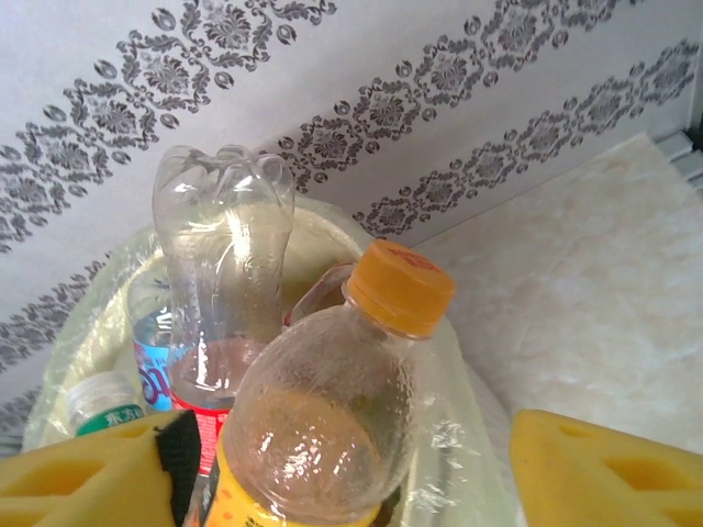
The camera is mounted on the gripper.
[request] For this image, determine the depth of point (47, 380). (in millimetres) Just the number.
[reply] 290
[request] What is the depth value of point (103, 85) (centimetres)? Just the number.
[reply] 31.7
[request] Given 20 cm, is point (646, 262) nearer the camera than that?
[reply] No.
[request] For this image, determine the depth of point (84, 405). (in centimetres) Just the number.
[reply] 28.1
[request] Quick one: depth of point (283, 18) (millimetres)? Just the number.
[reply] 301
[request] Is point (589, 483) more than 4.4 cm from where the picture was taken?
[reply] Yes.
